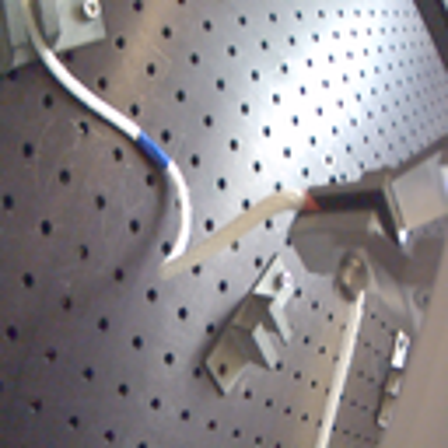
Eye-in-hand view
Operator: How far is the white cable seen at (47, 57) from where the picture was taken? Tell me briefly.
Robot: 18.1 centimeters from the camera.
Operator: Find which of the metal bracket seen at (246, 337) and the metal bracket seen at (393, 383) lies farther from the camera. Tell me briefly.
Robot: The metal bracket seen at (393, 383).
